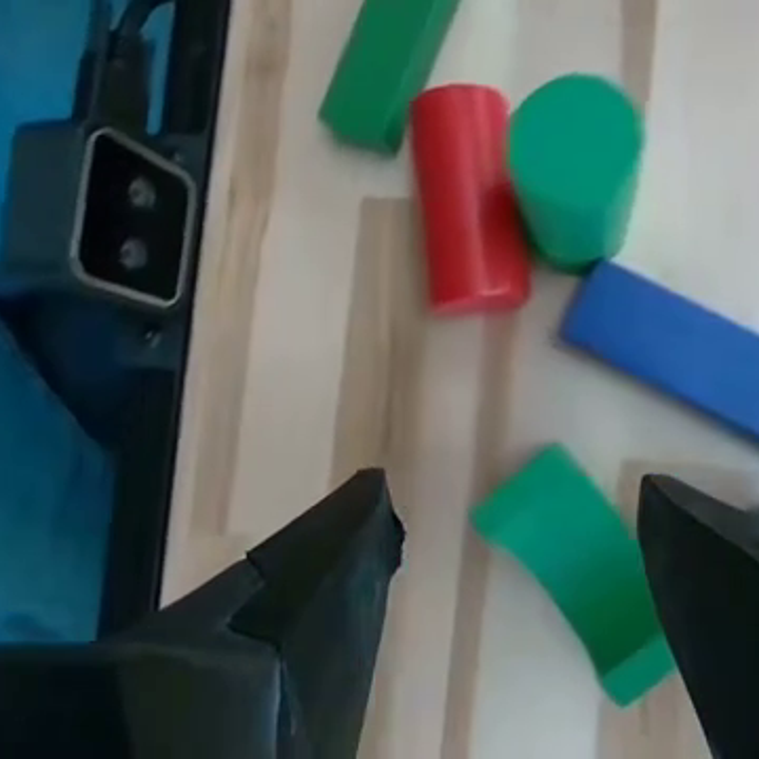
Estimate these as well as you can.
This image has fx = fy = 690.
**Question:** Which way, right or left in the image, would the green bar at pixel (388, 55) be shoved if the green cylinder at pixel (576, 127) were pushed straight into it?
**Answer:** Left.

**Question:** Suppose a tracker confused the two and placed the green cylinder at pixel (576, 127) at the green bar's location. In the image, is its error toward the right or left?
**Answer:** Left.

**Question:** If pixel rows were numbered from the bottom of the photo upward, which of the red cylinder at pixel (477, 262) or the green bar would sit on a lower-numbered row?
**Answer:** The red cylinder.

